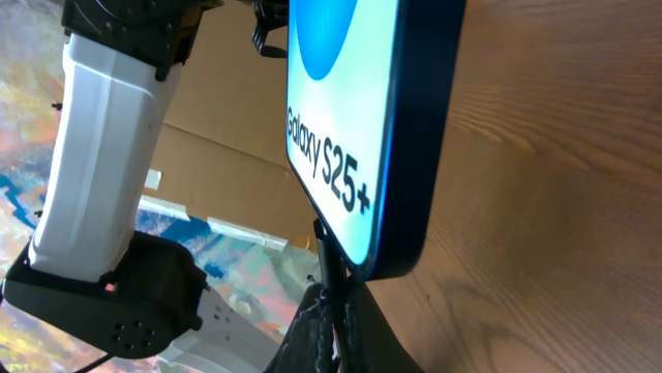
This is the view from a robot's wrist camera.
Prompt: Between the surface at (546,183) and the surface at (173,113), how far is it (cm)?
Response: 83.1 cm

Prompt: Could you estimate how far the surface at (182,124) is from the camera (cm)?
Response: 87.6 cm

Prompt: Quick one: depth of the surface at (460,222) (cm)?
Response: 50.0 cm

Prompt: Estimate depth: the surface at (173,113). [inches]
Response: 34.1 in

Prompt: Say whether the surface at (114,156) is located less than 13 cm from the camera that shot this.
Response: No

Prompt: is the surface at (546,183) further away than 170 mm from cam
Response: Yes

